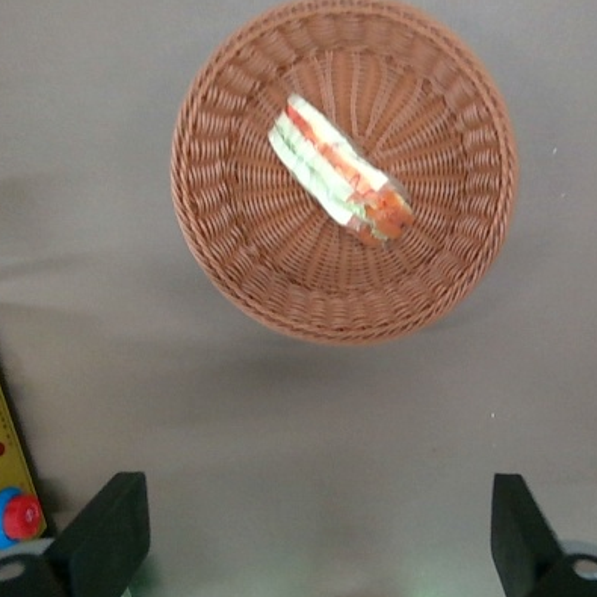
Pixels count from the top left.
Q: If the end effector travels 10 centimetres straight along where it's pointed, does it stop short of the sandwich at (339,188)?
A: Yes.
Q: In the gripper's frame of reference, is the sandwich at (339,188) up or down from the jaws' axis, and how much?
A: The TCP, moving up or down in the tool frame to center on the sandwich at (339,188), needs to go 8.5 centimetres up.
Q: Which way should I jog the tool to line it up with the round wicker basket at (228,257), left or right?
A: Left, no doubt.
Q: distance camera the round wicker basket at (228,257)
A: The camera is 53.3 centimetres from the round wicker basket at (228,257).
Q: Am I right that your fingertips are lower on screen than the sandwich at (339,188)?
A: Yes.
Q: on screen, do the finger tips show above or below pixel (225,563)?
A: The finger tips appear above pixel (225,563) in the picture.
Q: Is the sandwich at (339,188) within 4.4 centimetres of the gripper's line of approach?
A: No.
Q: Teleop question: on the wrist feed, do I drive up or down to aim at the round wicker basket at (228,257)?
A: That's a move up.
